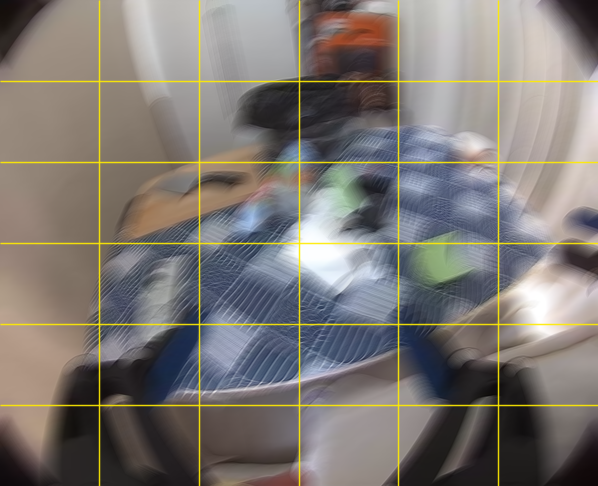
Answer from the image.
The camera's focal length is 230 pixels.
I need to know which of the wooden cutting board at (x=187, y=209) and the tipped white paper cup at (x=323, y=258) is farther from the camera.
wooden cutting board
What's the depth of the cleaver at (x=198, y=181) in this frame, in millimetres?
489
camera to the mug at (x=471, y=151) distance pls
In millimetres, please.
439
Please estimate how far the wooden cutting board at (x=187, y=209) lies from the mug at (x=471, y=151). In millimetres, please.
707
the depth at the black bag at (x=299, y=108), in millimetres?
386
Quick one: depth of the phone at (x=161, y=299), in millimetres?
312
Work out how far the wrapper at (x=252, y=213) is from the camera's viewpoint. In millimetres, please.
366
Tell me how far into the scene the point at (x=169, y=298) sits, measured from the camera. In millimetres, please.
312
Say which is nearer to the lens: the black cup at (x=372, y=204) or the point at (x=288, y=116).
black cup at (x=372, y=204)
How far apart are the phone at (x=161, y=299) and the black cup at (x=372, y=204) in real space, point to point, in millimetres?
360
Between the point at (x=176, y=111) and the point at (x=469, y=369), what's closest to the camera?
point at (x=469, y=369)
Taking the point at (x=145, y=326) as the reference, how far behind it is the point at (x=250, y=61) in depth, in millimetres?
810
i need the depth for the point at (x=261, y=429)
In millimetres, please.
712
